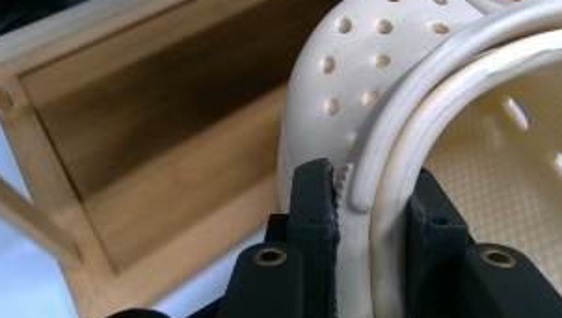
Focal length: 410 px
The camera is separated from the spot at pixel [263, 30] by 0.305 m.
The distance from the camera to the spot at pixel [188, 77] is 0.283 m.
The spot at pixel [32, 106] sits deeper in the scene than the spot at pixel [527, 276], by 0.225 m.
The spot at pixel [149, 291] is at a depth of 0.191 m.
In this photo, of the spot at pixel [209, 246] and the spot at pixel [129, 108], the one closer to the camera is the spot at pixel [209, 246].
